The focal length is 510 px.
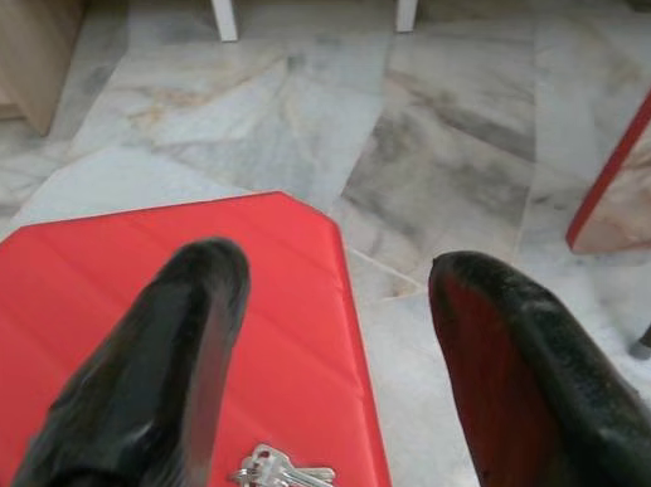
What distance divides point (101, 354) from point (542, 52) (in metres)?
1.20

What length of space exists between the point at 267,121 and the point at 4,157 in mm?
511

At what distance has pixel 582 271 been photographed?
80.4 centimetres

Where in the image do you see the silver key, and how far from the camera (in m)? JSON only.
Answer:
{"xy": [282, 473], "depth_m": 0.259}

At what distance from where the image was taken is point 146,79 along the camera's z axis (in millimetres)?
1058

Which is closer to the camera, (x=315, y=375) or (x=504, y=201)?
(x=315, y=375)

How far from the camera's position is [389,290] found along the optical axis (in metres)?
0.79

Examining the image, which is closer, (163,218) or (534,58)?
(163,218)

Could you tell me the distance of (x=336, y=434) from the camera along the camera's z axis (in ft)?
0.89

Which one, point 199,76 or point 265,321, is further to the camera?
point 199,76

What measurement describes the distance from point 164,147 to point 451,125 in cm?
55.3

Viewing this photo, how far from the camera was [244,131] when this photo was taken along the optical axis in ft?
3.21

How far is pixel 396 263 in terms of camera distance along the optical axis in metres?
0.82

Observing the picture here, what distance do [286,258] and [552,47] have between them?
100.2 centimetres

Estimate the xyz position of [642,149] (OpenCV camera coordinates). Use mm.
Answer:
(264, -79, 424)

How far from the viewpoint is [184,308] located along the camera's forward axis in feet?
0.22

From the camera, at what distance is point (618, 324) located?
755 millimetres

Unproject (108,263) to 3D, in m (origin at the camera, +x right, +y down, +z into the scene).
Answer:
(-0.146, 0.014, 0.334)
